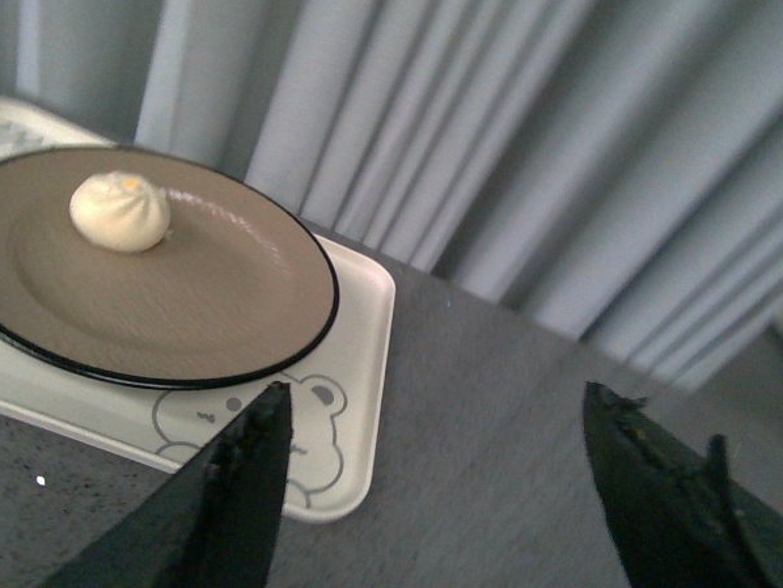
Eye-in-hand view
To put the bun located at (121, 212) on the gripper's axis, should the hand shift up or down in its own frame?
Down
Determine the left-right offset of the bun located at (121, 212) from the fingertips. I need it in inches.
Left: 6.7 in
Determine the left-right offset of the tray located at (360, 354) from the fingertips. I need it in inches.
Left: 1.1 in
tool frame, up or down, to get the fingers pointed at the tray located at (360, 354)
Down
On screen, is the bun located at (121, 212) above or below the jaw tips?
Above
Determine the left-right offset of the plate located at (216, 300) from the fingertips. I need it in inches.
Left: 4.8 in
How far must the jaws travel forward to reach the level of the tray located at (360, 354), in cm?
24.5 cm
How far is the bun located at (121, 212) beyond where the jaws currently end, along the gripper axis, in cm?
21.9 cm
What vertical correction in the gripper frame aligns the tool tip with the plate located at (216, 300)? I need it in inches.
Down: 4.6 in
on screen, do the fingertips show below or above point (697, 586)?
Above
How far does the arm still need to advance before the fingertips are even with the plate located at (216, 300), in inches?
8.6 in
